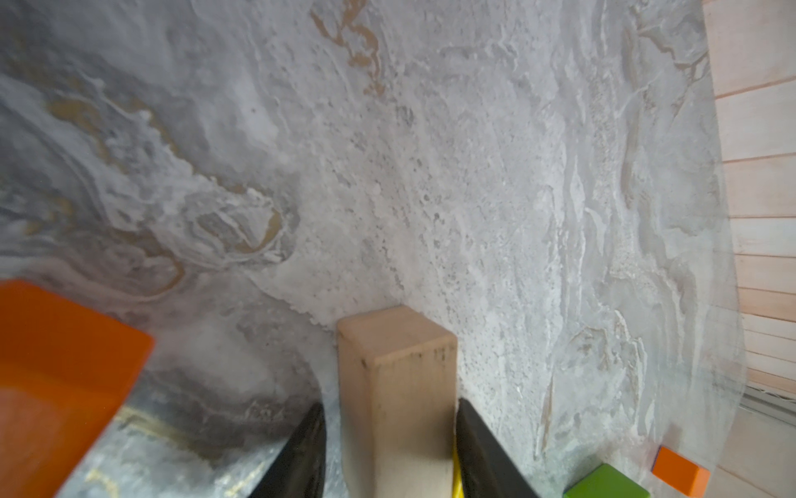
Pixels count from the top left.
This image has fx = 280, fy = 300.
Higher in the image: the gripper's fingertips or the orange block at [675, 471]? the gripper's fingertips
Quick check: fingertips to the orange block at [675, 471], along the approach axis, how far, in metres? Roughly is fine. 0.09 metres
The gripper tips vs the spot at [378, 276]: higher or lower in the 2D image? lower
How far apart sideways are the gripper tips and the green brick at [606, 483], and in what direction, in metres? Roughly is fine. 0.16 metres to the right
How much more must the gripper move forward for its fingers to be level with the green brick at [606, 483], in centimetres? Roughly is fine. 5 centimetres
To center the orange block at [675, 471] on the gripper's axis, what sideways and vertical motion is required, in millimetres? 281 millimetres to the right and 212 millimetres down
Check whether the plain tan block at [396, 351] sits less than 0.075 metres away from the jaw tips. yes
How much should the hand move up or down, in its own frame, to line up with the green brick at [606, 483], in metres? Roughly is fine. 0.14 metres down
